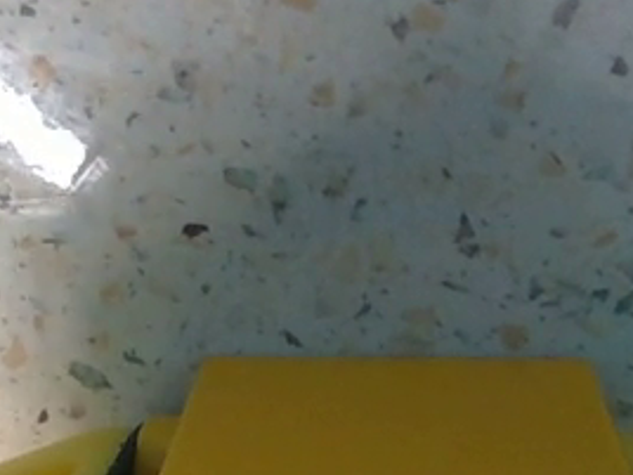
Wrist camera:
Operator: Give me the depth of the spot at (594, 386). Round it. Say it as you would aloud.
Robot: Three inches.
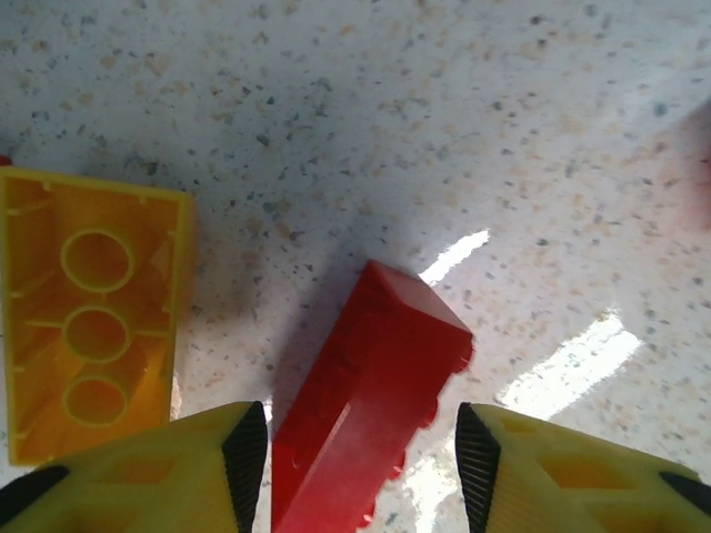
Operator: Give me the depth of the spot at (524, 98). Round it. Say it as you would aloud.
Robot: Four inches.
